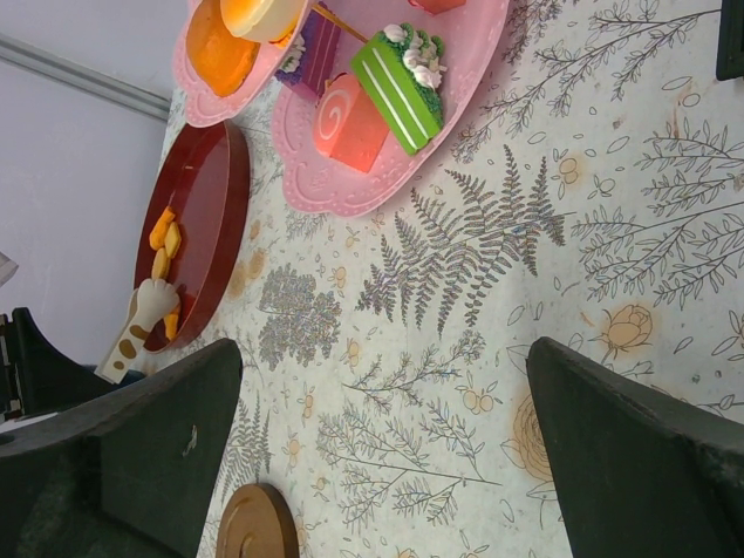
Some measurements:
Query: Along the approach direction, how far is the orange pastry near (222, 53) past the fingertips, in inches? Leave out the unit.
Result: 8.6
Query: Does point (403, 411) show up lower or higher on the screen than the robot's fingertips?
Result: lower
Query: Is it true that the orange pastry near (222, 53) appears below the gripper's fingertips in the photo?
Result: no
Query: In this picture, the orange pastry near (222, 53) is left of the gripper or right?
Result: left
